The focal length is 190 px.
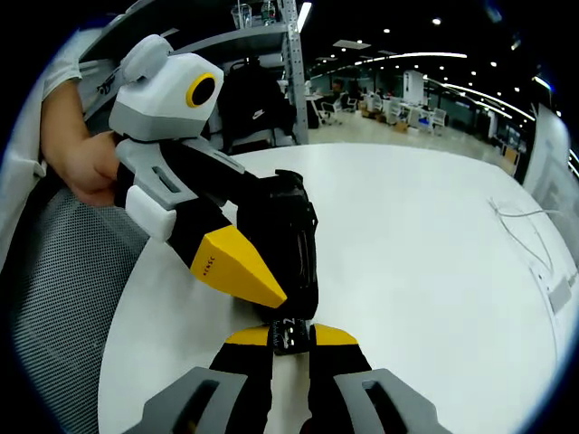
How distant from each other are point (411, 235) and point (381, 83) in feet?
19.262

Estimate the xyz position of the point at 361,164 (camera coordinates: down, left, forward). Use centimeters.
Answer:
(-12.7, -13.3, 33.8)

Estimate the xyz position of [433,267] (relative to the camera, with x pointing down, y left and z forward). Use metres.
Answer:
(0.037, -0.140, 0.150)

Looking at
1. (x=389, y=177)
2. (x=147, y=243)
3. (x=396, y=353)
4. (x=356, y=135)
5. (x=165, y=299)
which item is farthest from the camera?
(x=356, y=135)

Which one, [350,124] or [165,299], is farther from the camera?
[350,124]

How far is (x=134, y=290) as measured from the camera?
0.165 metres

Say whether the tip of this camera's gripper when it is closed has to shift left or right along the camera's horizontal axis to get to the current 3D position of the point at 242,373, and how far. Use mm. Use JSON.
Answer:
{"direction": "left", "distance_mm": 23}

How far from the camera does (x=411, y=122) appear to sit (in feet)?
9.912

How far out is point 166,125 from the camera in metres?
0.090

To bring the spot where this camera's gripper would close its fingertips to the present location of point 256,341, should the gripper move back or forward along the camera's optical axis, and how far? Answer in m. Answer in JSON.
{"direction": "back", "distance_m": 0.045}

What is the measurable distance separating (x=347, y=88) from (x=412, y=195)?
5588 millimetres

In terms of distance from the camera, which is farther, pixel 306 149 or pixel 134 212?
pixel 306 149

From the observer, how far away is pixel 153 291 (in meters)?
0.165

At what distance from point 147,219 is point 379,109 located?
5.130 metres

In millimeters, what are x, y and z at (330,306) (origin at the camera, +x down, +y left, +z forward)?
(61, -30, 142)

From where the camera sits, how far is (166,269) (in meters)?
0.189

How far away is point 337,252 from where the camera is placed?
0.184 m

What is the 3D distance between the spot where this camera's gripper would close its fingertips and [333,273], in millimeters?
57

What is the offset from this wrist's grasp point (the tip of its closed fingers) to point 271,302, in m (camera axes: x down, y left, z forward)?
(-0.024, 0.015, -0.032)

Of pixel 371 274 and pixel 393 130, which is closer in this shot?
pixel 371 274

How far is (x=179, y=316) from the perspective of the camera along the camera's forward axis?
0.144 metres

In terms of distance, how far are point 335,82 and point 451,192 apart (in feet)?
18.034

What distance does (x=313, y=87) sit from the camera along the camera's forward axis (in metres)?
4.099

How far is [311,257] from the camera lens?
0.117 m

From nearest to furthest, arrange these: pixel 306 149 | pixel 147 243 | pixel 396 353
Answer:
1. pixel 396 353
2. pixel 147 243
3. pixel 306 149

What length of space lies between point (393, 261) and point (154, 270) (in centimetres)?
26.9

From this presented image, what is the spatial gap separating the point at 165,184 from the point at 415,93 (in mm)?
5882
